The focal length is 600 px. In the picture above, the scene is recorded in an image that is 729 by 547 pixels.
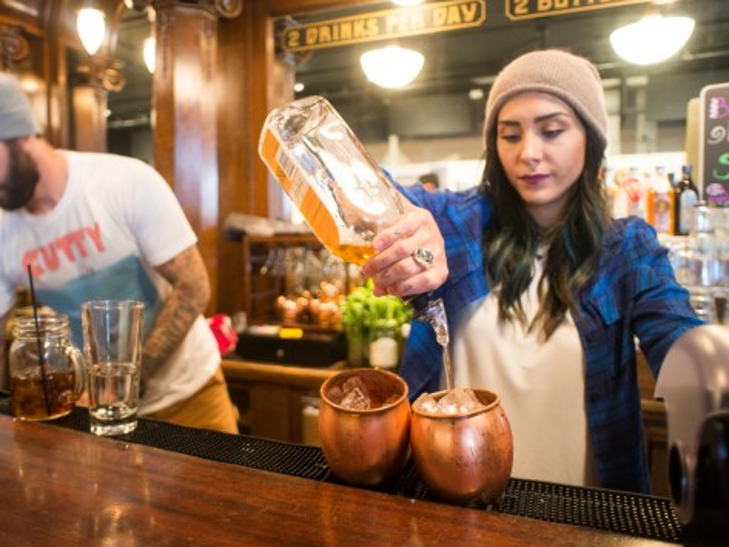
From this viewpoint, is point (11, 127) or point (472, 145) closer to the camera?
point (11, 127)

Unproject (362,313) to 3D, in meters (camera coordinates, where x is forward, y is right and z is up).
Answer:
(2.98, -0.01, -0.20)

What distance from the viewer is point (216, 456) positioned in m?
0.96

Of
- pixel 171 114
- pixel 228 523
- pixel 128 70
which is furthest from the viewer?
pixel 128 70

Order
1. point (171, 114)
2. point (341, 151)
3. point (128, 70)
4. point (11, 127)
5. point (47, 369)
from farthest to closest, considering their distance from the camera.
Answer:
point (128, 70), point (171, 114), point (11, 127), point (47, 369), point (341, 151)

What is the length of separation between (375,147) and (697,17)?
4373 millimetres

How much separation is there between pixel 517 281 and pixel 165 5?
8.87ft

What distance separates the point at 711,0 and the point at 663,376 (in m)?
6.15

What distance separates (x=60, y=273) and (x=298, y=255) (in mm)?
1716

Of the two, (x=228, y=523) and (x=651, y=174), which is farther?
(x=651, y=174)

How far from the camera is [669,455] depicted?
64 centimetres

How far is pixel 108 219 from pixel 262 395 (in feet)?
4.99

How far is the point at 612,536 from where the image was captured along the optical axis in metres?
0.72

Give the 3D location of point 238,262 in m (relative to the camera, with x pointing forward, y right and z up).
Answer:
(3.64, -0.77, 0.07)

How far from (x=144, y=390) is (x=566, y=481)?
120cm

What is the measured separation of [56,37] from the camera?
13.8 ft

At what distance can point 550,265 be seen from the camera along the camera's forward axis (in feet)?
4.63

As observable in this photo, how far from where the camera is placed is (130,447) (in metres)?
0.98

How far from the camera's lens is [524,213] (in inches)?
58.0

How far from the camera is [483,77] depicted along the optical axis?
7.39m

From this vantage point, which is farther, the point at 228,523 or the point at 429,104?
the point at 429,104

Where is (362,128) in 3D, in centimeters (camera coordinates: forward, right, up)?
(883, -3, 212)

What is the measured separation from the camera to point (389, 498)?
79 centimetres
